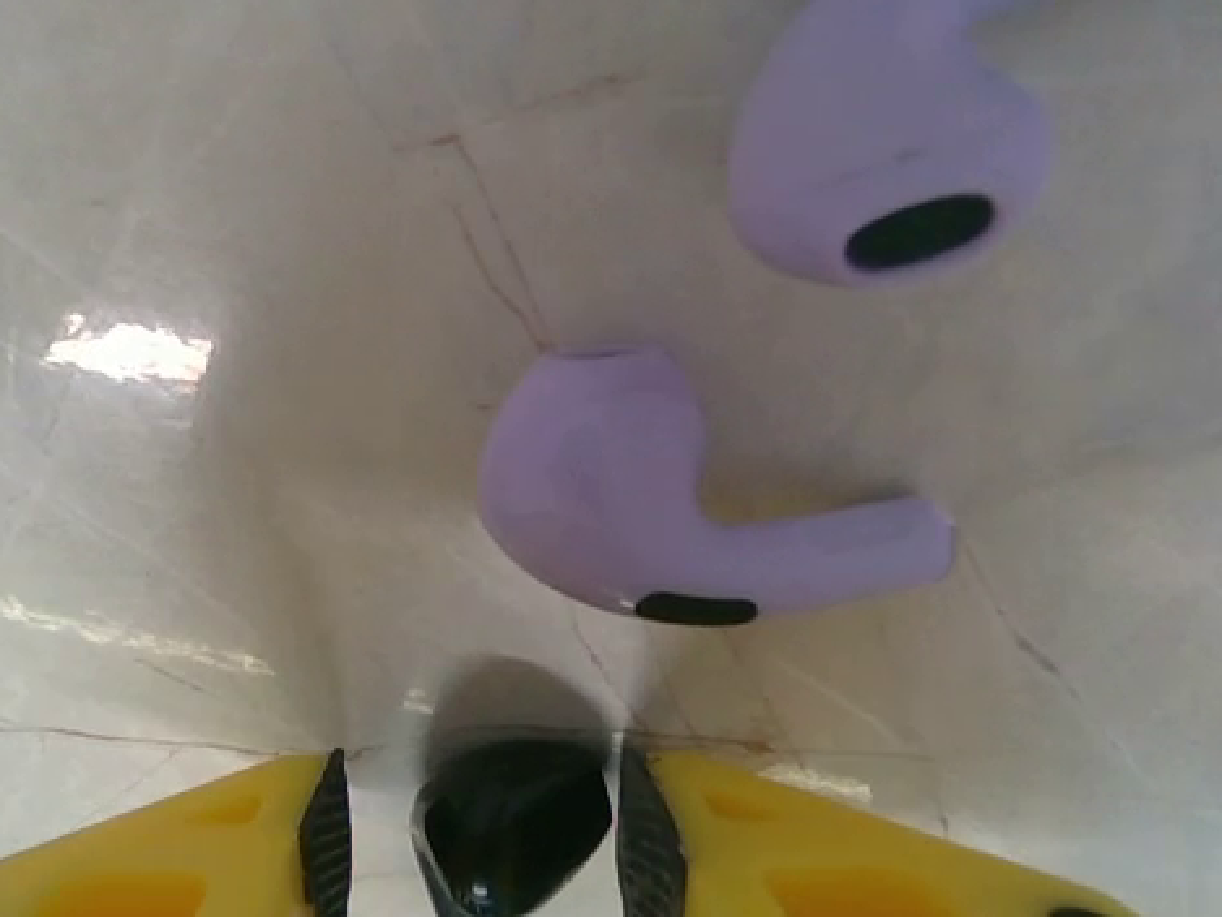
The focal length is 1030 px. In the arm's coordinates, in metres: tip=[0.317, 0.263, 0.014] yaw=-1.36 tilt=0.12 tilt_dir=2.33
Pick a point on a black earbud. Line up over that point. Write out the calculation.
Black earbud: pixel (517, 806)
Going straight down, the gripper lands at: (481, 806)
Error right in the image ≈ 0.003 m
Error up in the image ≈ 0.004 m
Image right, in the arm's axes = (cos(yaw), sin(yaw)) = (cos(-1.36), sin(-1.36)) = (0.209, -0.978)
Image up, in the arm's axes = (-sin(yaw), cos(yaw)) = (0.978, 0.209)
Move = error right × image right + error up × image up = 0.003 × (0.209, -0.978) + 0.004 × (0.978, 0.209) = (0.005, -0.002) m
Target = tip + move = (0.317, 0.263) + (0.005, -0.002) = (0.322, 0.261) m
Distance to move = √(0.005² + (-0.002)²) = 0.005 m
Lined up before moving (within 0.02 m)? 0.005 < 0.02, so yes
